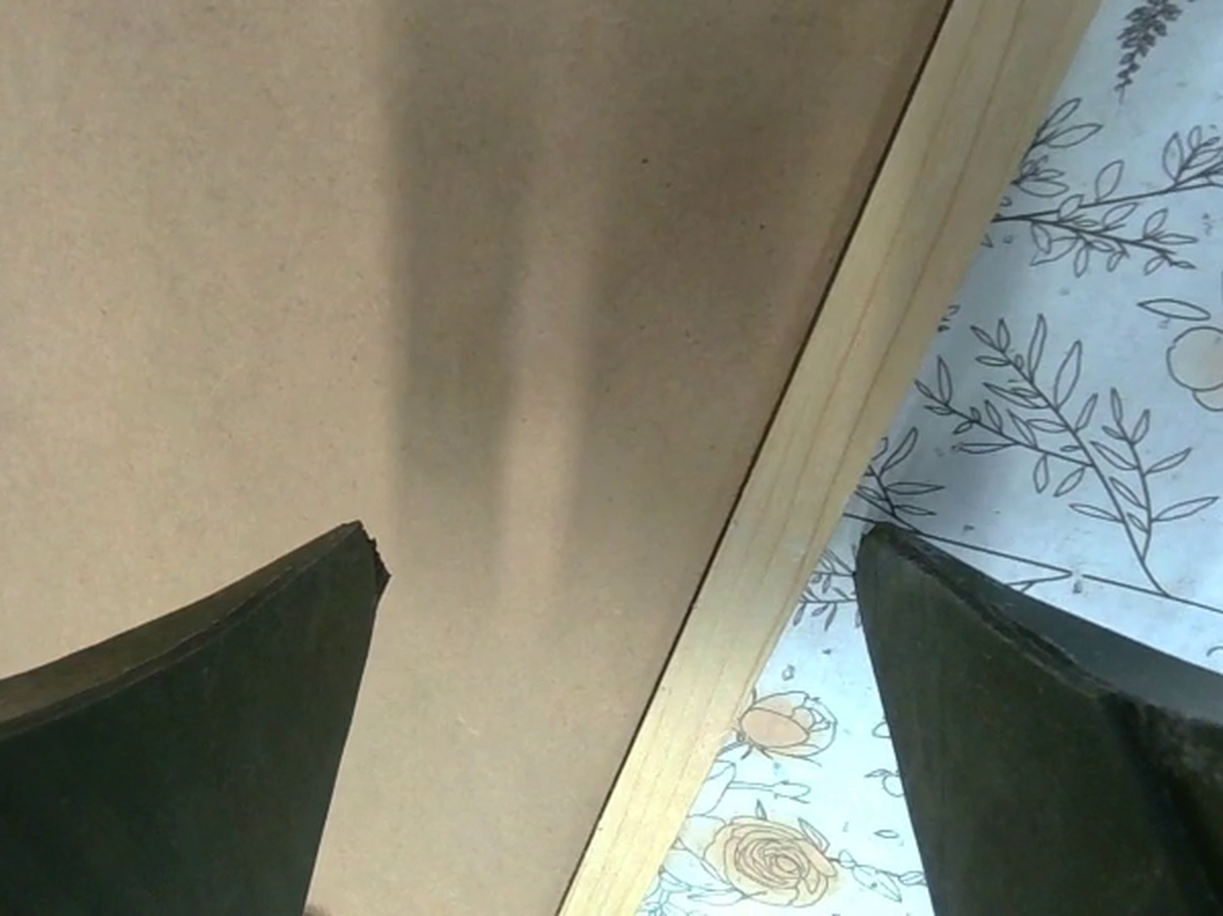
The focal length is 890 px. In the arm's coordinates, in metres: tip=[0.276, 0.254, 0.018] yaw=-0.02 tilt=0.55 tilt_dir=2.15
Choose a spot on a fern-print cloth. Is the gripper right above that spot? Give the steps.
Fern-print cloth: pixel (1181, 446)
Where the gripper would land: (637, 510)
Gap right in the picture ≈ 0.084 m
Gap up in the picture ≈ 0.023 m
Picture right, in the arm's axes = (cos(yaw), sin(yaw)) = (cos(-0.02), sin(-0.02)) = (1.000, -0.020)
Picture up, in the arm's axes = (-sin(yaw), cos(yaw)) = (0.020, 1.000)
Move = gap right * picture right + gap up * picture up = 0.084 * (1.000, -0.020) + 0.023 * (0.020, 1.000) = (0.084, 0.021) m
Target = tip + move = (0.276, 0.254) + (0.084, 0.021) = (0.360, 0.275) m
Distance to move = sqrt(0.084^2 + 0.021^2) = 0.087 m
Lined up (within 0.02 m)? 0.087 >= 0.02, so no
